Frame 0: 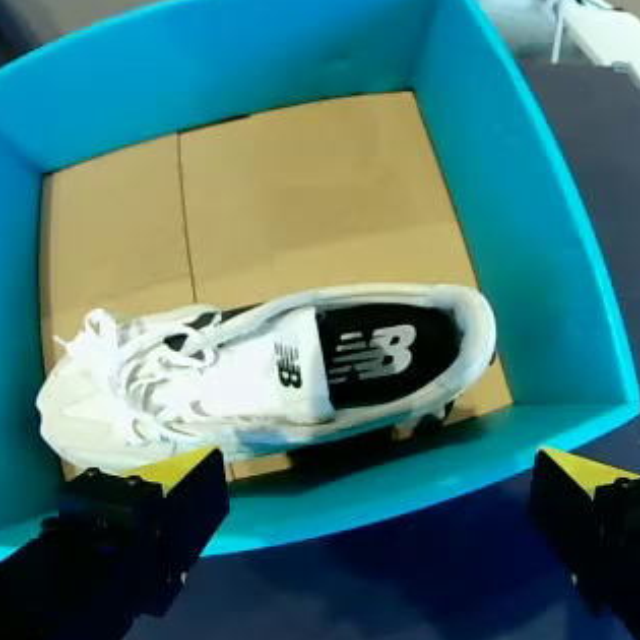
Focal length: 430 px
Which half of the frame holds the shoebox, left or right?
right
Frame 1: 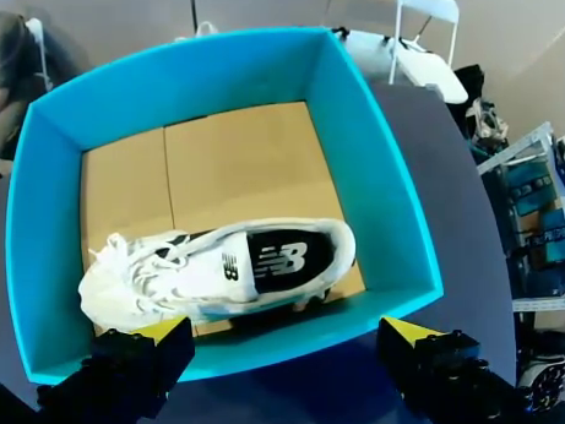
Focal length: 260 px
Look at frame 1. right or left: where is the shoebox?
left
